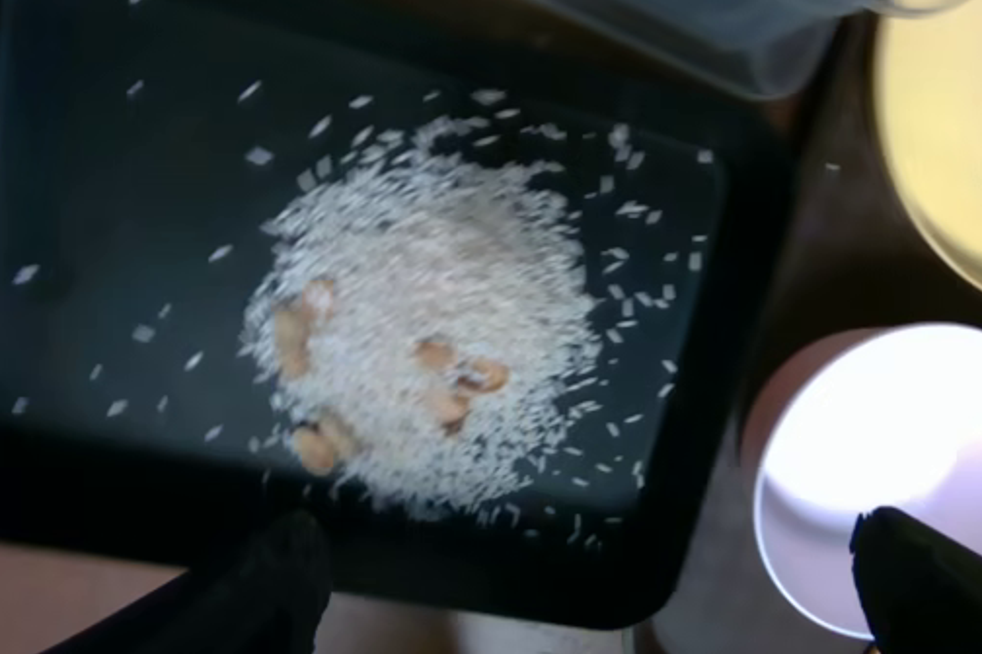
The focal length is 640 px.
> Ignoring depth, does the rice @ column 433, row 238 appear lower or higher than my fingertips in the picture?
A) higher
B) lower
A
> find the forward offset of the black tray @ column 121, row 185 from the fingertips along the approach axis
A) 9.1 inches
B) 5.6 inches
B
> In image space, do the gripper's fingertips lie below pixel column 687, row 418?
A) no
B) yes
B
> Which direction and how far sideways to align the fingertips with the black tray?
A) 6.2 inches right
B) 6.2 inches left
B
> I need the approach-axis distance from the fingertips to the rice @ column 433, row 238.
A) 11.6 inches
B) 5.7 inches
B
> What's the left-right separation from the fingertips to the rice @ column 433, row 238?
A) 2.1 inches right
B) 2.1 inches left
B
